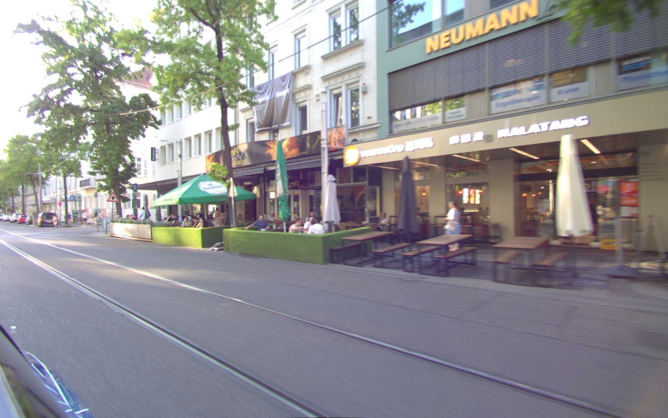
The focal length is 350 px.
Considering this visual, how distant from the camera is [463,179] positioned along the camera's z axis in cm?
1259

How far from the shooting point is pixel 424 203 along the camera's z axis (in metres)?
16.6

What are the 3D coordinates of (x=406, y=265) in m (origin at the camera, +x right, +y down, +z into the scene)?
(2.01, 1.45, 8.92)

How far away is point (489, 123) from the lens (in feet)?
31.4

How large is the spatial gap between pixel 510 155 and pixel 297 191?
10.7 meters

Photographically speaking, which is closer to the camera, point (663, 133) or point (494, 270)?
point (494, 270)

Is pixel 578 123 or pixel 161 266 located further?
pixel 161 266

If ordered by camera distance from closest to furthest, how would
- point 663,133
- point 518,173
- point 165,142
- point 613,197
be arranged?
point 663,133, point 518,173, point 613,197, point 165,142

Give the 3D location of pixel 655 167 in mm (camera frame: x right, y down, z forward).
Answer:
(8545, -1017, 9086)

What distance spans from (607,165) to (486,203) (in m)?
5.80

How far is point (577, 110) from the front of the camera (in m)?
8.22

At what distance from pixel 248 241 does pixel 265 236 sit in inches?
39.0

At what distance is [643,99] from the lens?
7.40 meters

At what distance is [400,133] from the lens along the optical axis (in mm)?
14010

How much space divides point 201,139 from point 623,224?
2480cm

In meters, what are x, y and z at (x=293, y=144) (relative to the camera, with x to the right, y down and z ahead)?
(-1.59, -2.73, 15.44)

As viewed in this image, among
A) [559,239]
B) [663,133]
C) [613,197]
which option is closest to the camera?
[663,133]

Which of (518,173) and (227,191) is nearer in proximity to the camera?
(518,173)

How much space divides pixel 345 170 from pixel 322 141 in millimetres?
3507

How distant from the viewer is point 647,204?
921 cm

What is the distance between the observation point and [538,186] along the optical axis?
11726 millimetres

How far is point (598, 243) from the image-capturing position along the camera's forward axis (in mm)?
10442

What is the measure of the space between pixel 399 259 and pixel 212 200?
10115 millimetres
